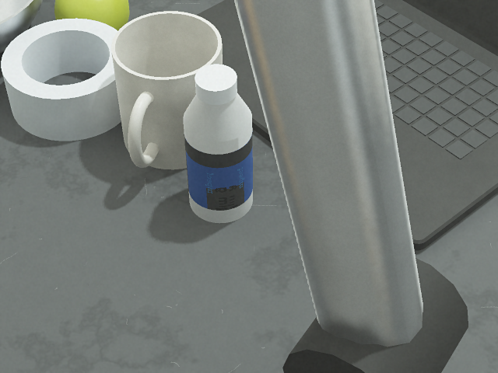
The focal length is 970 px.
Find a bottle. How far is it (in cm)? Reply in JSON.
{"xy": [219, 147], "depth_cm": 70.5}
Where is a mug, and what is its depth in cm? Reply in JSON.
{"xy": [160, 97], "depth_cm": 75.0}
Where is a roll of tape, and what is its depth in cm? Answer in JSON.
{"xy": [54, 59], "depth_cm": 87.9}
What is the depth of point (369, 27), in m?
0.413
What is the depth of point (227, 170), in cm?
72.3
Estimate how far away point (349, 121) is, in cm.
42.7
